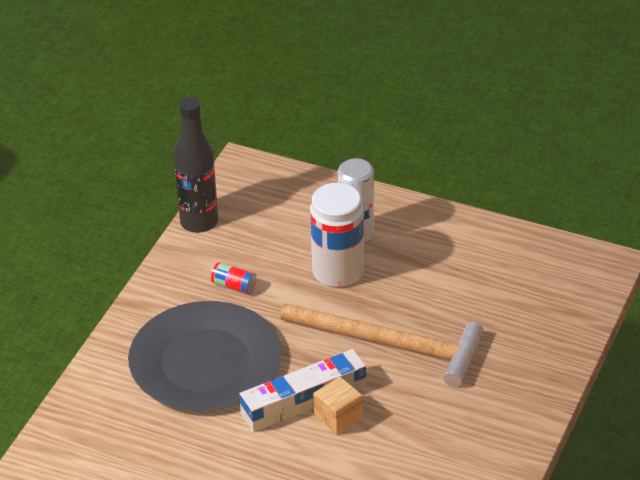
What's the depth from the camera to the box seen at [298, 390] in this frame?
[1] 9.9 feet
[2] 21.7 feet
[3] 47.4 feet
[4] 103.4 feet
1
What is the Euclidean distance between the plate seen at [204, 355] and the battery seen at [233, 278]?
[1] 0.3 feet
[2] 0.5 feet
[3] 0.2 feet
2
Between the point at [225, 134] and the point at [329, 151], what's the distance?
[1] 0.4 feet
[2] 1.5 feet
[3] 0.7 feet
3
